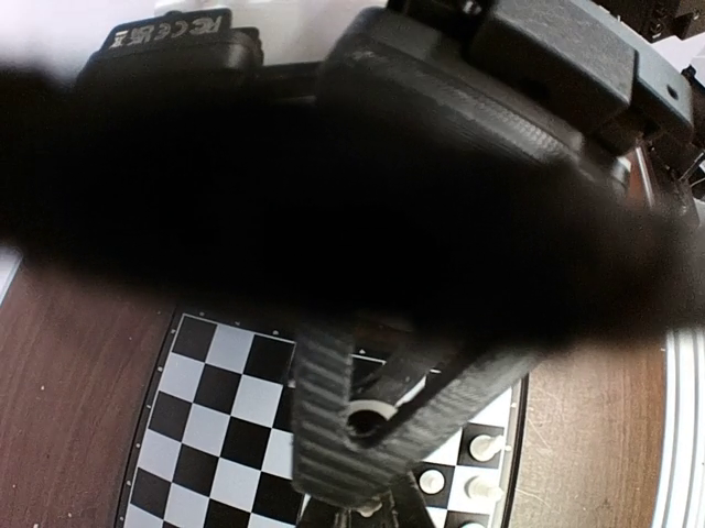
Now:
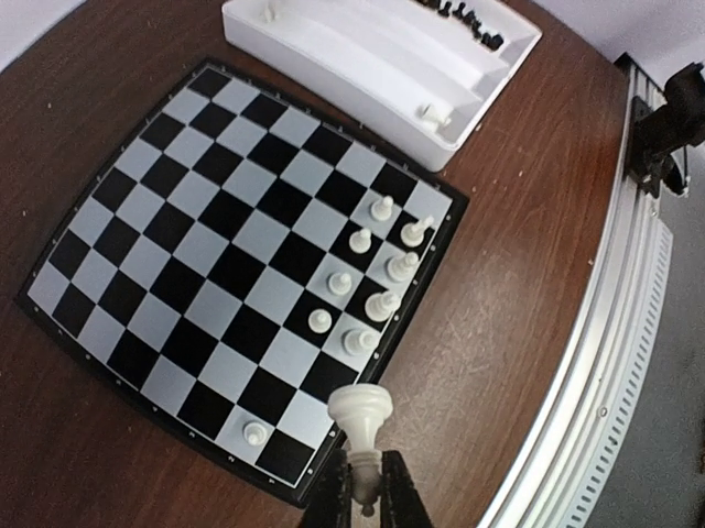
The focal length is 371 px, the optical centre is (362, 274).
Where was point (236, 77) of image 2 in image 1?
[220, 322]
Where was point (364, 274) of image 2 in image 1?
[446, 509]
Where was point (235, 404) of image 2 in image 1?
out of view
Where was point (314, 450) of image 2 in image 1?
out of view
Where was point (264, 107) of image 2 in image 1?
[266, 351]
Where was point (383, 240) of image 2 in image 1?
[454, 466]
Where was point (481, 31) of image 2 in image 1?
hidden
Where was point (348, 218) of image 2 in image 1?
hidden
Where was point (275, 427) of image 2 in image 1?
out of view
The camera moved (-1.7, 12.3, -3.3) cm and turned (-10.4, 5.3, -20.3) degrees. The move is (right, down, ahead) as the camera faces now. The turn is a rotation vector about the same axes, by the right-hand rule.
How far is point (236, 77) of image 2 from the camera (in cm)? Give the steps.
Match in image 1: (220, 322)
Lens distortion: too large to triangulate
Depth by eye ≈ 29.0 cm
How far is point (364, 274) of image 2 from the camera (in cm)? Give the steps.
Match in image 1: (446, 509)
Lens distortion: too large to triangulate
Depth by eye ≈ 27.0 cm
